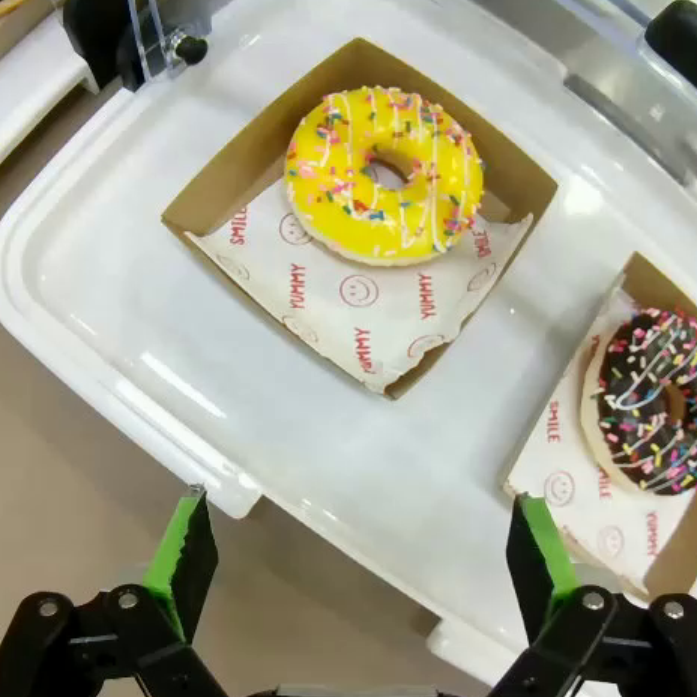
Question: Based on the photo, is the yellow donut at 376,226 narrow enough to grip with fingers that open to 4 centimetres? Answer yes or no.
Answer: No.

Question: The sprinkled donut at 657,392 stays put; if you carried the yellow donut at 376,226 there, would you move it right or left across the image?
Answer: Right.

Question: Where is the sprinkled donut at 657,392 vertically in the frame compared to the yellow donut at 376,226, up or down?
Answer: Down.

